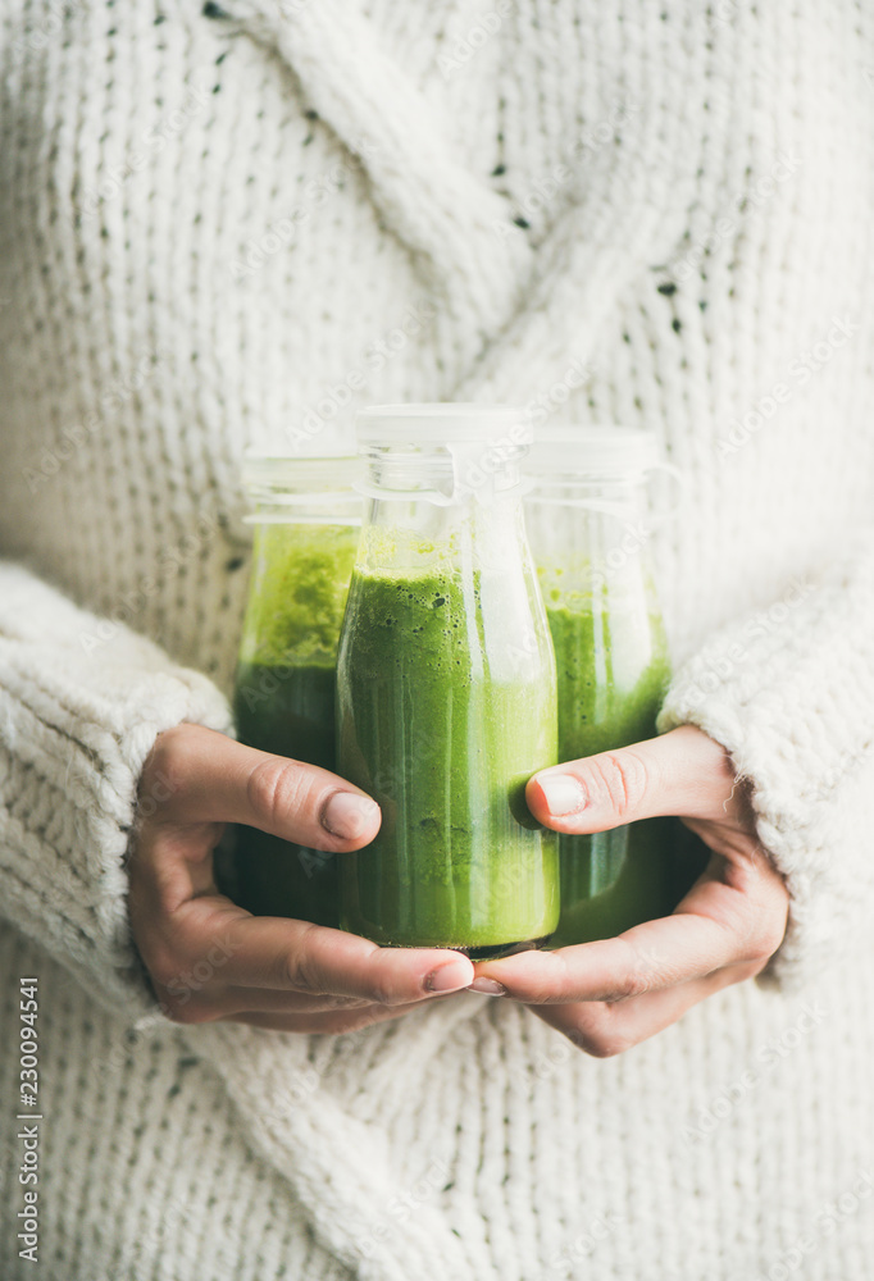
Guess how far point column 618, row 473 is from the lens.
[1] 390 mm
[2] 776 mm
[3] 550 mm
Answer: 1
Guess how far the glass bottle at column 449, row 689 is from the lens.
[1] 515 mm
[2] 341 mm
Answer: 2
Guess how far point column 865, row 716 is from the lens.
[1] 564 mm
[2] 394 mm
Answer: 2
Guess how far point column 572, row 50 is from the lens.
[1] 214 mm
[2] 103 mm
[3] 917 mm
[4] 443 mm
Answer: 4
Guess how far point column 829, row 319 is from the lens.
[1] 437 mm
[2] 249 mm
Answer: 1
